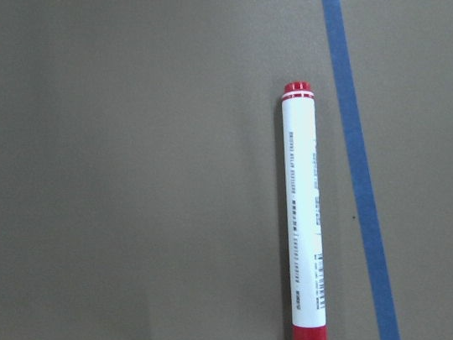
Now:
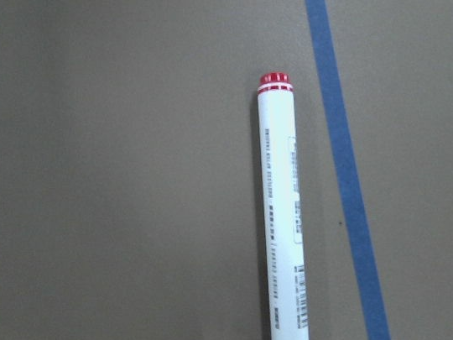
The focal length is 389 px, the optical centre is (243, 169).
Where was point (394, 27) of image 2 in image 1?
[404, 41]
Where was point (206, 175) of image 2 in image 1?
[234, 173]
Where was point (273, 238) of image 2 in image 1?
[295, 229]
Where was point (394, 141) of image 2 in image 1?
[403, 144]
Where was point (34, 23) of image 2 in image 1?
[81, 32]
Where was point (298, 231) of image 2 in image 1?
[317, 223]
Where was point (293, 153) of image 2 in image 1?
[314, 154]
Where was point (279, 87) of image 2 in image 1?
[302, 95]
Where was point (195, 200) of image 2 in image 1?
[225, 194]
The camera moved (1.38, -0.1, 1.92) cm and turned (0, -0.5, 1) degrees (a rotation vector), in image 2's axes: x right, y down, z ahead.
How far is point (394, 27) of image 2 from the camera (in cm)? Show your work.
In image 1: (404, 41)
Lens distortion: small
Without the rotation = (404, 41) rotated by (0, 0.5, -1) degrees = (406, 38)
Parallax in x = 406 - 394 = 12 px
Pixels from centre = 406 - 243 = 163 px
Depth = (focal length × move right - pixels from centre × move ahead) / parallax = (389 × 1.38 - 163 × 1.92) / 12 = (536.82 - 312.96) / 12 = 223.86 / 12 = 18.7 cm
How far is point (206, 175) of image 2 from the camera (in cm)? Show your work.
In image 1: (234, 173)
Lens distortion: small
Without the rotation = (234, 173) rotated by (0, 0.5, -1) degrees = (237, 173)
Parallax in x = 237 - 206 = 31 px
Pixels from centre = 237 - 243 = -6 px
Depth = (focal length × move right - pixels from centre × move ahead) / parallax = (389 × 1.38 - (-6) × 1.92) / 31 = (536.82 - (-11.52)) / 31 = 548.34 / 31 = 17.7 cm
